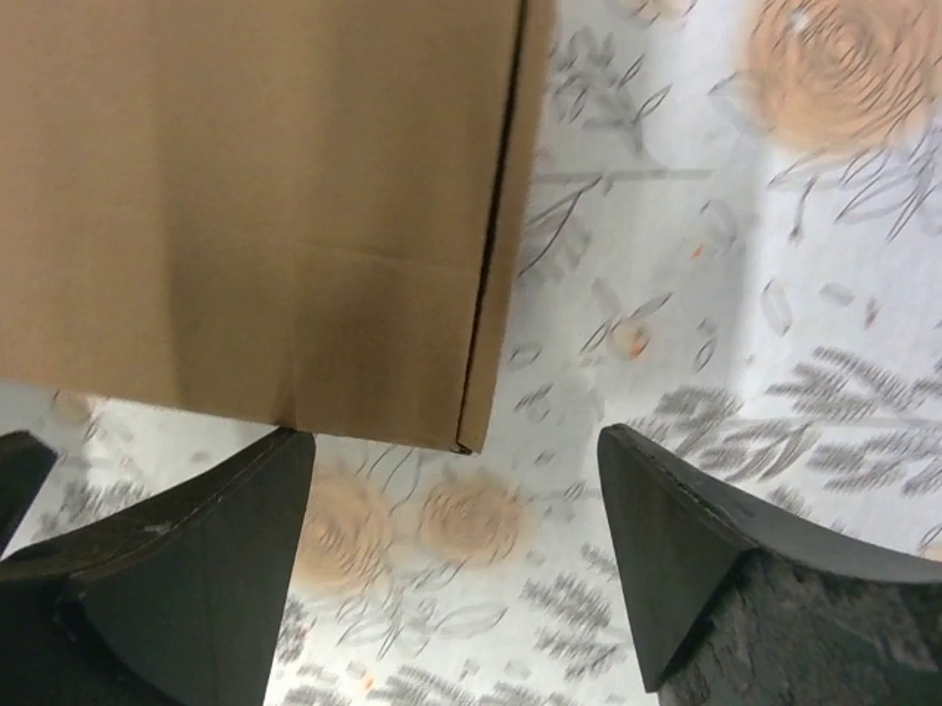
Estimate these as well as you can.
- Euclidean distance, fingertips → the floral cloth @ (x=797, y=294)? (Unit: cm) Tell me briefly.
- That's about 8.7 cm.
- Give the lateral move that would center the gripper on the box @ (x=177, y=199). (Unit: cm) Tell me briefly.
- Estimate: 5.4 cm left.
- After a 5 cm push forward along its pointing axis, is the end effector still shy of the box? Reply YES or NO.
- NO
